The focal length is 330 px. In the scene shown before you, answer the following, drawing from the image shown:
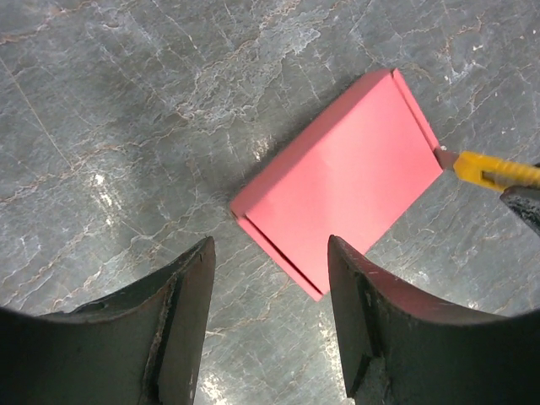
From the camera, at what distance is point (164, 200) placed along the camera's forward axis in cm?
19.2

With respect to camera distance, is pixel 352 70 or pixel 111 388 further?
pixel 352 70

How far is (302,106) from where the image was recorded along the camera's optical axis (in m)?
0.21

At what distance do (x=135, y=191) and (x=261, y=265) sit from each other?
0.09m

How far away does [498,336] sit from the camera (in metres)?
0.04

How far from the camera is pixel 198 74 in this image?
181mm

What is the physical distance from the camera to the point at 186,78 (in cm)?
18.0

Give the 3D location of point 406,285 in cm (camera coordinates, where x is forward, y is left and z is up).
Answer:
(9.1, -3.6, -2.3)

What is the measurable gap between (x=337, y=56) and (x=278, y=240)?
0.392ft

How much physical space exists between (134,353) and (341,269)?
7.6 cm

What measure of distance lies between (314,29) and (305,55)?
0.01 metres

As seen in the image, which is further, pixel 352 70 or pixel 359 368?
pixel 352 70

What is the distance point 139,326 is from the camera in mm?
66

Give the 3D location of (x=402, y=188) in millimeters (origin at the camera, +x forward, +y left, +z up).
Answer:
(215, -83, 10)

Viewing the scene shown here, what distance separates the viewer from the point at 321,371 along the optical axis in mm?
265

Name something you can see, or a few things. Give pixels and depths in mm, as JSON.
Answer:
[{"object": "express box", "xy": [346, 181], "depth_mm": 199}]

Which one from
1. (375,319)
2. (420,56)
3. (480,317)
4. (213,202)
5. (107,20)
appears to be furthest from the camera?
(420,56)

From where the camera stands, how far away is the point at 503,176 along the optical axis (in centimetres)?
18.2
